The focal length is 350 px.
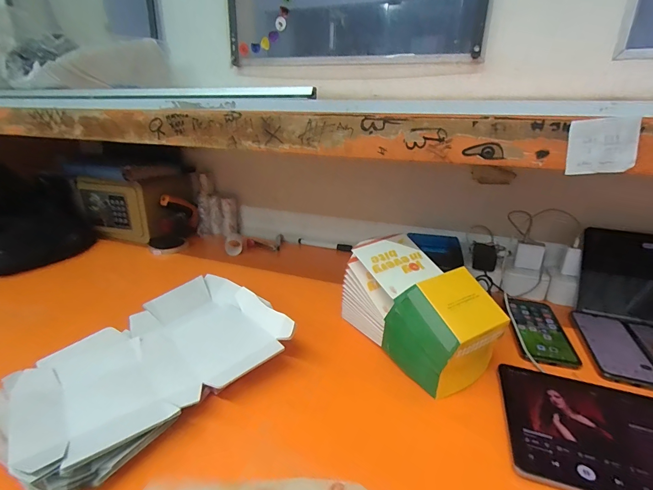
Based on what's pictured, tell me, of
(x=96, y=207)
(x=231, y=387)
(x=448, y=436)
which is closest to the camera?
(x=448, y=436)

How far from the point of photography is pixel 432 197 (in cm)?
83.5

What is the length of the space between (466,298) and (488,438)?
0.157 metres

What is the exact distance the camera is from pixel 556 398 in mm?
434

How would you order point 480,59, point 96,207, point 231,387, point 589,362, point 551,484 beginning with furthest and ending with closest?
point 96,207 > point 480,59 > point 589,362 > point 231,387 > point 551,484

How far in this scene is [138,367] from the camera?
47.9 centimetres

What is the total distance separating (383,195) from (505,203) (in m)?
0.282

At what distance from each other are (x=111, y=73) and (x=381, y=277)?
674 mm

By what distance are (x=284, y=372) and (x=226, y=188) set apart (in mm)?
642

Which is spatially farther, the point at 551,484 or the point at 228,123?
the point at 228,123

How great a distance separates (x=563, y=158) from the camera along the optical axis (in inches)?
14.93

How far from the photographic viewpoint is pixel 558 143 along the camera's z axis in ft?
1.234

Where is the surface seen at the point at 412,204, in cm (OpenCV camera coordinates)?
(21.5, -10.3, 87.2)

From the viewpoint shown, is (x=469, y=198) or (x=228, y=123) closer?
(x=228, y=123)

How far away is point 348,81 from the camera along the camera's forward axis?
76.5 centimetres

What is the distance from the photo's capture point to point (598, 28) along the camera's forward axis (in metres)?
0.591

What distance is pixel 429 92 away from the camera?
719 mm

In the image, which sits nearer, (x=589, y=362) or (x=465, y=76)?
(x=589, y=362)

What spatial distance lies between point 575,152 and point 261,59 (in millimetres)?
661

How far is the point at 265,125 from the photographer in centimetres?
48.3

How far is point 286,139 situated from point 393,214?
48.7cm

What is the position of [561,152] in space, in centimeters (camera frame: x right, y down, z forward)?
(25.5, -10.0, 37.8)

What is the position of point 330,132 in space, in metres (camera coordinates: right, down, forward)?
(0.006, -0.148, 0.458)
